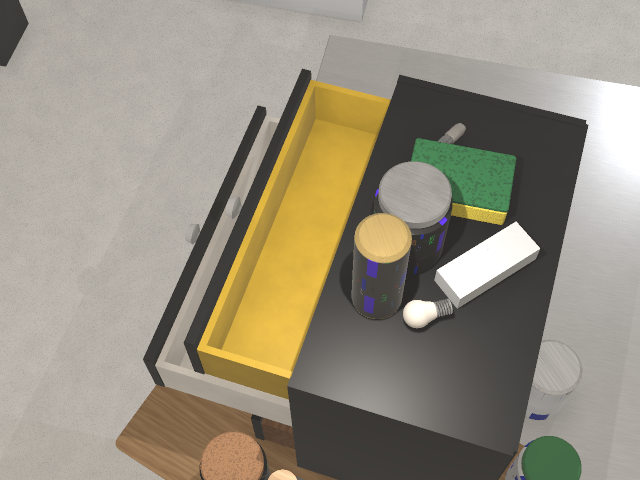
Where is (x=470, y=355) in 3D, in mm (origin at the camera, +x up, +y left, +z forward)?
(-118, -153, 883)

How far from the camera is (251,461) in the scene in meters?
1.002

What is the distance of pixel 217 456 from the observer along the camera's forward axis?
100.5cm

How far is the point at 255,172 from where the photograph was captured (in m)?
1.191

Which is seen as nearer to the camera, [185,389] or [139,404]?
[185,389]

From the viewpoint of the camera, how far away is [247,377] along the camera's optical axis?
945mm

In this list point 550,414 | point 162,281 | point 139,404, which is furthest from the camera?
point 162,281

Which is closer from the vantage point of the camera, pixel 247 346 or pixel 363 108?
pixel 247 346

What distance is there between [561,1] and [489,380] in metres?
1.902

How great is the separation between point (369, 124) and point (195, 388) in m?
0.401

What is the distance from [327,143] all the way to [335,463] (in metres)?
0.406

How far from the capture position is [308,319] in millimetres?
1010

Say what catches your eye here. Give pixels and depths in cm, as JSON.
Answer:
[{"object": "bulb", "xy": [425, 312], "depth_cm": 87.8}, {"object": "can", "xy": [380, 264], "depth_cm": 79.3}]

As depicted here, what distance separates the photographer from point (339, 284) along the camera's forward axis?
0.924 metres

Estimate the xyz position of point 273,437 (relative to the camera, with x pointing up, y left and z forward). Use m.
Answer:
(-0.256, 0.060, 1.124)

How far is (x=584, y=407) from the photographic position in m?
1.176

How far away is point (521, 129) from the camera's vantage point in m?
1.021

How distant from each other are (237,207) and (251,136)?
163mm
